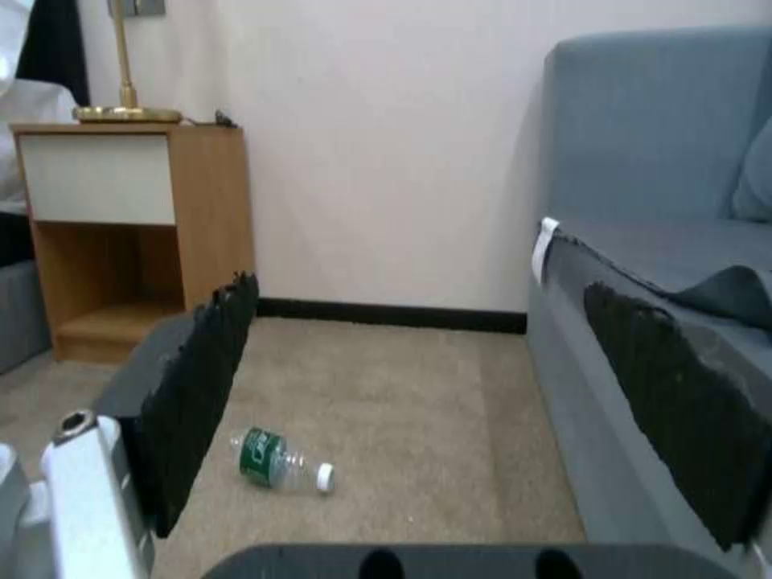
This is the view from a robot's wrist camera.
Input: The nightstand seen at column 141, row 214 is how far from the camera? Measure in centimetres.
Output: Looks like 89.3 cm.
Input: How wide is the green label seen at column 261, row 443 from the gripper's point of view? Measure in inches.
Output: That'd be about 2.0 in.
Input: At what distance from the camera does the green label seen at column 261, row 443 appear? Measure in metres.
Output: Depth: 0.638 m.
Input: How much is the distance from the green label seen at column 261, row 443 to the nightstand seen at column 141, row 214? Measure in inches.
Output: I get 21.4 in.
